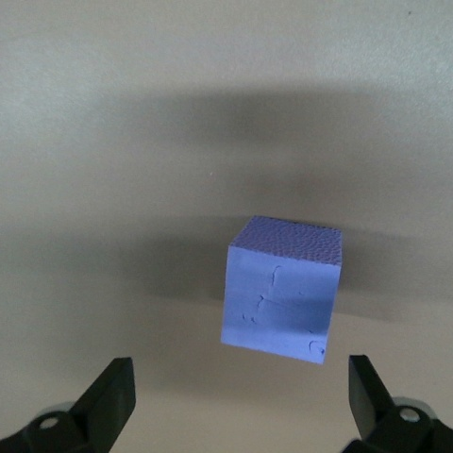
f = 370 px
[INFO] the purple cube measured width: 59 millimeters
